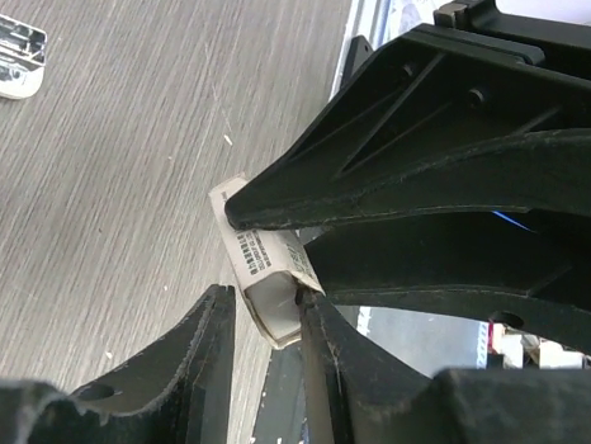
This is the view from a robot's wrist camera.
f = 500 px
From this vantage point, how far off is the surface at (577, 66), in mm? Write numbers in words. One hundred twenty-seven millimetres.
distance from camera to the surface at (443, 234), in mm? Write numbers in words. One hundred sixty-three millimetres.
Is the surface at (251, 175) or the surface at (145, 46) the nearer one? The surface at (145, 46).
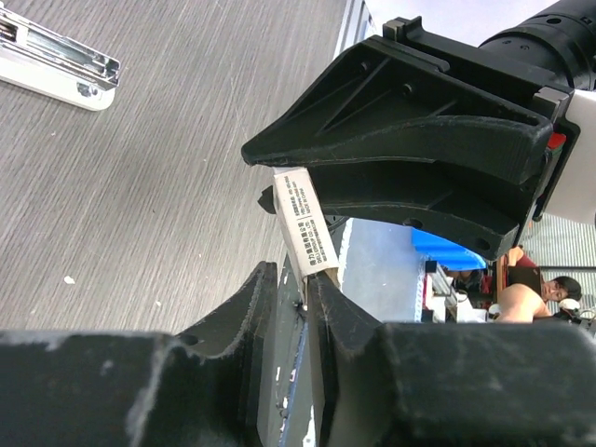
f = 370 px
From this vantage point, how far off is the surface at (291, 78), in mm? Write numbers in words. Four hundred eight millimetres.
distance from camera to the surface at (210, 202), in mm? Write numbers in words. Two hundred ninety-eight millimetres.
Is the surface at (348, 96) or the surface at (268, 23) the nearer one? The surface at (348, 96).
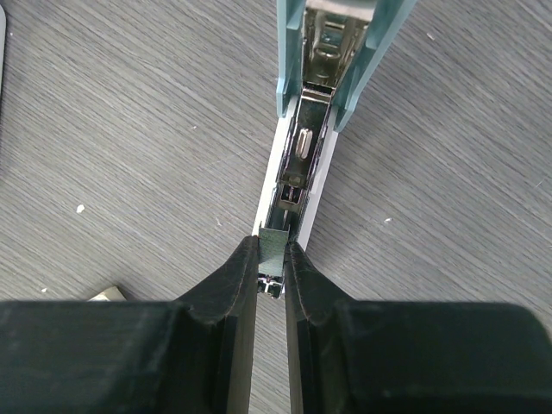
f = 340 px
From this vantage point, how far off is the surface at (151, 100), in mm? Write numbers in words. One hundred seventy-six millimetres.
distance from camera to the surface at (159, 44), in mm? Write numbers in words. One hundred sixty-nine millimetres.
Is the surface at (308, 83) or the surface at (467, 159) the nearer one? The surface at (308, 83).
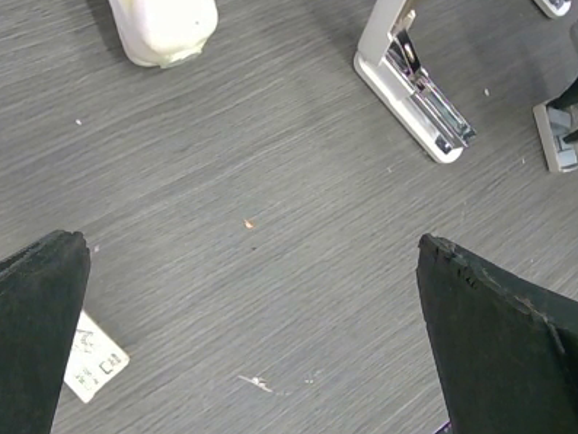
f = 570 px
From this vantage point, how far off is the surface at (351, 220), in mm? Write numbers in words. Three hundred eighty-nine millimetres.
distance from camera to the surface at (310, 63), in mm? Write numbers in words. Three hundred eighty-four millimetres.
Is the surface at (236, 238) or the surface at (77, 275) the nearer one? The surface at (77, 275).
